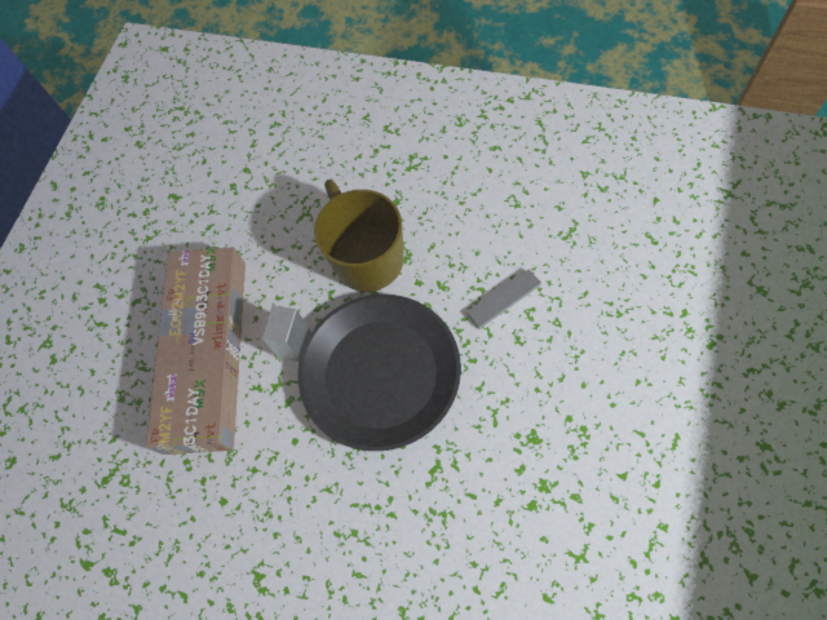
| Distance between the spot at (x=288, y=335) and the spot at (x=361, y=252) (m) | 0.123 |
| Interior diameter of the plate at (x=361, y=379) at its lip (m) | 0.138 |
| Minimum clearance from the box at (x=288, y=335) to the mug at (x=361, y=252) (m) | 0.051 |
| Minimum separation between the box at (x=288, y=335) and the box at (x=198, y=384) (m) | 0.037 |
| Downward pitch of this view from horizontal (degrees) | 67 |
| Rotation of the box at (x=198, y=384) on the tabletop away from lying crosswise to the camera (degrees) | 87 |
